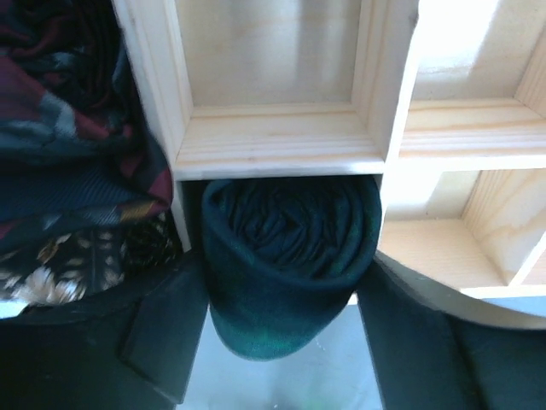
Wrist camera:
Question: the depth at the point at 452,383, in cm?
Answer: About 7 cm

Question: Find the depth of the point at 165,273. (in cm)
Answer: About 11 cm

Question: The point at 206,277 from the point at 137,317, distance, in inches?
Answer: About 2 in

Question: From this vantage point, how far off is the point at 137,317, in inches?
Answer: About 3 in

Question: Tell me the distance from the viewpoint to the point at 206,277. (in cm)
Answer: About 13 cm

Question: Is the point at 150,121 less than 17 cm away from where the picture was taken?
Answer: Yep

